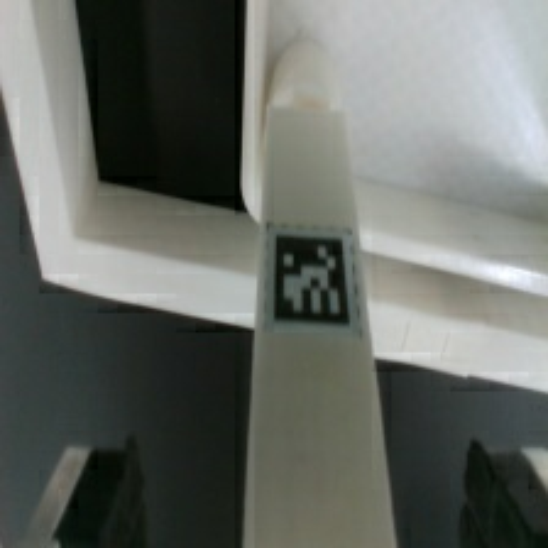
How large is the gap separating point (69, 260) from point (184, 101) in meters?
0.075

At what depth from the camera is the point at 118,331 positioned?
255 mm

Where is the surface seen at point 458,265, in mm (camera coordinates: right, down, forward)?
(86, -1, 185)

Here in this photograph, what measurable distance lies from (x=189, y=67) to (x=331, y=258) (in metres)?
0.107

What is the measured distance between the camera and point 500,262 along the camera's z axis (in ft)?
0.611

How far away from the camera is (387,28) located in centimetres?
17.0

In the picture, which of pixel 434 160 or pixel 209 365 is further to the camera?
pixel 209 365

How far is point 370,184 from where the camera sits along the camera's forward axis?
0.196 metres

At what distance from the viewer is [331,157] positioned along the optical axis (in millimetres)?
135

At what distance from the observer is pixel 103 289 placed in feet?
0.667

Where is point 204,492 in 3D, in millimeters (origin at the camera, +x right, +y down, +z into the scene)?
(-59, 101, 313)

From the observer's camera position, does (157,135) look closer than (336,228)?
No

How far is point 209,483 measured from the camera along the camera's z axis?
0.308 meters

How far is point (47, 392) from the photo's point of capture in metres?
0.283

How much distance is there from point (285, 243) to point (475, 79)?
11.4 cm

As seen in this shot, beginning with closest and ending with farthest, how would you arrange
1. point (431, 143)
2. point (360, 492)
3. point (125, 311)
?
1. point (360, 492)
2. point (431, 143)
3. point (125, 311)

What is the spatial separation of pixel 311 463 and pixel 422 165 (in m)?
0.136

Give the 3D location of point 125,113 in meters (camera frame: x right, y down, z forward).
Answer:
(-0.077, -0.045, 0.198)

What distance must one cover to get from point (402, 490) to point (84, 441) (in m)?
0.245

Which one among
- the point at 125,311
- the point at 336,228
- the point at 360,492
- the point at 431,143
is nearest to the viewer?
the point at 360,492

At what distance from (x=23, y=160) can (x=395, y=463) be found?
251 millimetres

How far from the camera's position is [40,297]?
0.249m

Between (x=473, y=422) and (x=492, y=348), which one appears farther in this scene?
(x=473, y=422)
